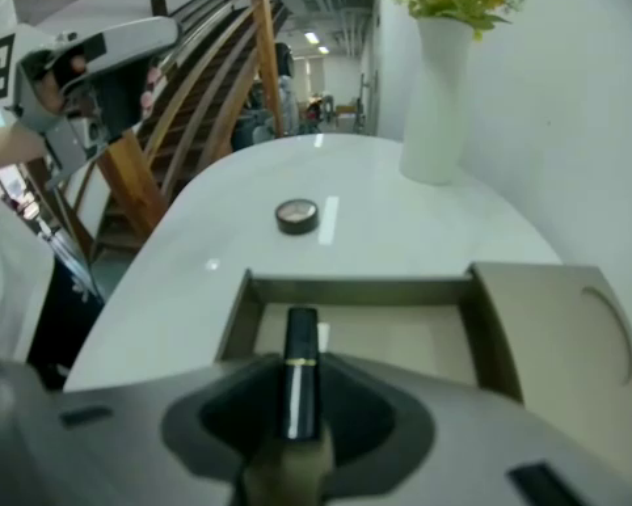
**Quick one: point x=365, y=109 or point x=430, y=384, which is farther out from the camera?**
Point x=365, y=109

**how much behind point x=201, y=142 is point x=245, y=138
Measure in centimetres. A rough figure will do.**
34 cm

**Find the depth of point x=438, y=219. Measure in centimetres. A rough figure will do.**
23 cm

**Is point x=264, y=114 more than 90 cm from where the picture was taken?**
Yes

